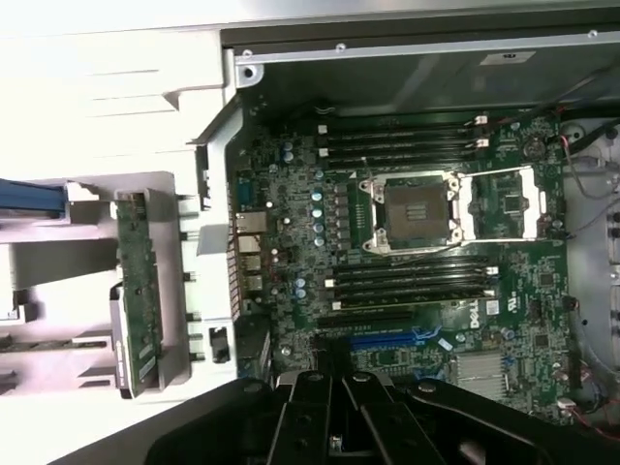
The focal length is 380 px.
Tell me the distance between the camera and the point at (566, 129). Answer in mm. Reply in plain English.
The camera is 368 millimeters from the point at (566, 129).
distance from camera to the point at (573, 98)? Answer in mm. Reply in plain English.
Roughly 340 millimeters from the viewpoint.
Depth to the point at (547, 218), please. Answer in mm. Reply in plain English.
Depth: 355 millimeters.
need distance the point at (546, 394) to the point at (547, 218)
Answer in mm. Reply in plain English.
My estimate is 168 millimeters.
